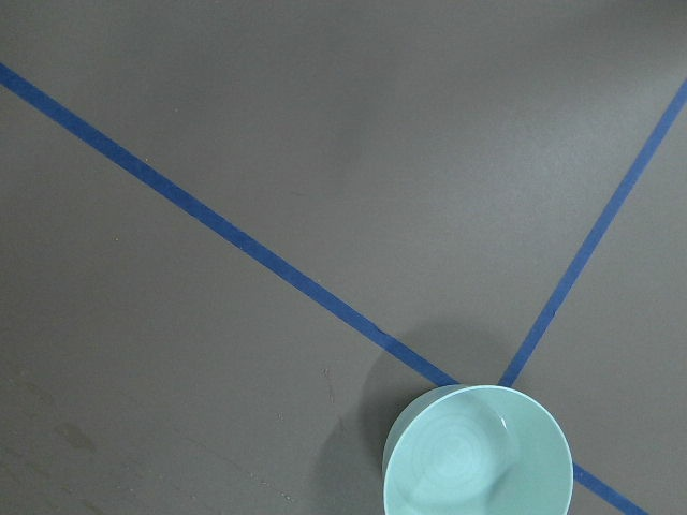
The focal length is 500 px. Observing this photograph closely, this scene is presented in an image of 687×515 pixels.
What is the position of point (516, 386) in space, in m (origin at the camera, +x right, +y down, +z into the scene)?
(0.120, 0.088, 0.345)

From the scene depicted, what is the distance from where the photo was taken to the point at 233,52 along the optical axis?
308mm

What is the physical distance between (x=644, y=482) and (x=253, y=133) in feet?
1.219

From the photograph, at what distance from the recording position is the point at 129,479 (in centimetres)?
30.1

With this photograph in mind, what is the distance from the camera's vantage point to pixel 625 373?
359 mm

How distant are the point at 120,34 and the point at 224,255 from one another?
0.476ft

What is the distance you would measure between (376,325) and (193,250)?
0.410 feet

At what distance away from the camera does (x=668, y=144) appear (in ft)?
1.188

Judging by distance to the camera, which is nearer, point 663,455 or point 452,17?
point 452,17

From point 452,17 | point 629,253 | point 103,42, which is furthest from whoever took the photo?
point 629,253

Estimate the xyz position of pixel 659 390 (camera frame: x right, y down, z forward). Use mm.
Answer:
(232, 96, 365)

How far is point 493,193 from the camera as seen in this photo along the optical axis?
1.112 feet

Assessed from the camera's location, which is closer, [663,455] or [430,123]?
[430,123]

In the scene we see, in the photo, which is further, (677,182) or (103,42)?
(677,182)

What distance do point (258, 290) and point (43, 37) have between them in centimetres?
19.4

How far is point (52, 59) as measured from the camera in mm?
290

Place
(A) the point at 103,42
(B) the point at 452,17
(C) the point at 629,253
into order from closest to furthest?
1. (A) the point at 103,42
2. (B) the point at 452,17
3. (C) the point at 629,253

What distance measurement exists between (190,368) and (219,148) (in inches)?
5.38

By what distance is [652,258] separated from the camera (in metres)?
0.362

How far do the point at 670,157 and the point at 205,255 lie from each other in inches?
13.25

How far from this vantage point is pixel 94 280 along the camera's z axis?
0.296m

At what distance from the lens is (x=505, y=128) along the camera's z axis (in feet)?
1.114

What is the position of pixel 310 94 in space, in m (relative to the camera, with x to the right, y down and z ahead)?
(-0.021, -0.105, 0.316)
